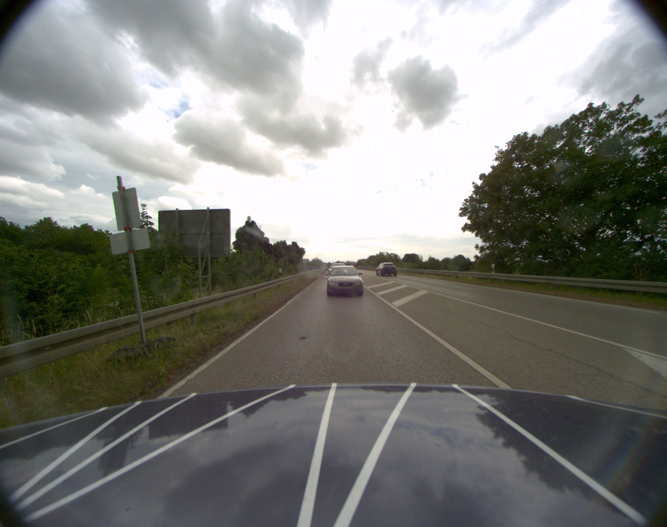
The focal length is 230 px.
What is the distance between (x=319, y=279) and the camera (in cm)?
2562

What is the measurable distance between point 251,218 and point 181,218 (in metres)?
20.8

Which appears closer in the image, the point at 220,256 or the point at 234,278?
the point at 220,256

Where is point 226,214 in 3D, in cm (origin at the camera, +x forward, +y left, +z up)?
(734, 339, 161)

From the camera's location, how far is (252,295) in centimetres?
879

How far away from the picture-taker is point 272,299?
10.4 m

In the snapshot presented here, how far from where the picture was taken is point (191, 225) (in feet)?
24.3

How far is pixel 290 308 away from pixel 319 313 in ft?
4.87

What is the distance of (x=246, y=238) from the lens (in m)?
26.6

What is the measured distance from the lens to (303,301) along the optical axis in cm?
1035

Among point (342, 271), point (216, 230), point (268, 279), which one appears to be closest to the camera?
point (216, 230)

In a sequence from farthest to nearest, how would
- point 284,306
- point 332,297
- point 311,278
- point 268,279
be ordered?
point 311,278
point 268,279
point 332,297
point 284,306

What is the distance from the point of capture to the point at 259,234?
2716cm

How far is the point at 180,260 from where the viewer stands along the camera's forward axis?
6.94 m

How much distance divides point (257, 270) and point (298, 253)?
40.5 m

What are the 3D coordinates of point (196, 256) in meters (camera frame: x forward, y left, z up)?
(7.41, 4.39, 0.31)

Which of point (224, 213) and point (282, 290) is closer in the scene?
point (224, 213)

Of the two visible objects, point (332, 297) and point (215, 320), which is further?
point (332, 297)

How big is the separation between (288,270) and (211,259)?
19.4m

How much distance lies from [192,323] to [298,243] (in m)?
54.5

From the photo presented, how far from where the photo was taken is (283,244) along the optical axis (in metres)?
50.3

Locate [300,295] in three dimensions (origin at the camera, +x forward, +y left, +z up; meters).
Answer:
(12.62, 1.85, -1.56)

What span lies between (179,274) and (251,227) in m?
21.7
